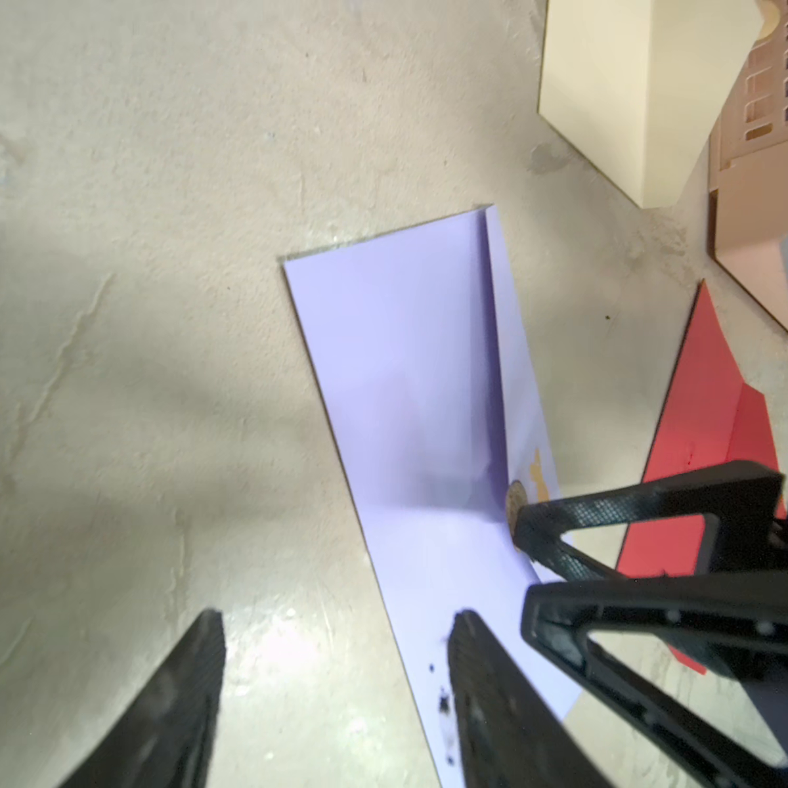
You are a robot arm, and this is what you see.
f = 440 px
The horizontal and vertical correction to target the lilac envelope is 0.024 meters to the right and 0.037 meters up.
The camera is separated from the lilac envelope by 0.159 meters.
